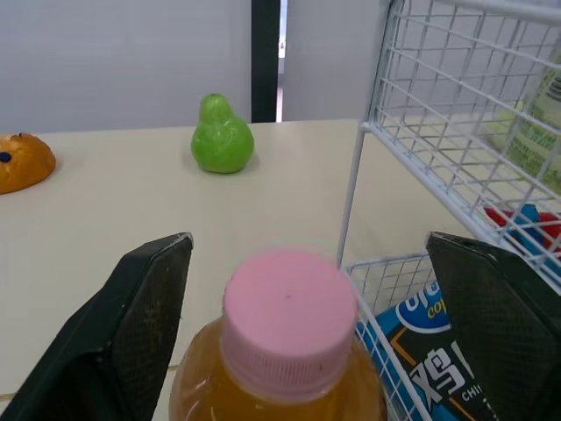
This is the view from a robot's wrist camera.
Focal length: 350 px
Q: If a sonar at the camera pinged, whose echo would come back last, the green pear toy or the pink-capped bottle at (283, 357)?
A: the green pear toy
Q: A rangefinder aimed at the green pear toy accidentally measured the cap at (291, 307) instead. Is the resulting reading for the green pear toy too high or too low?
A: too low
Q: At the same distance, could all of the green pear toy be captured in a frame sized to just contain the cap at (291, 307)?
A: no
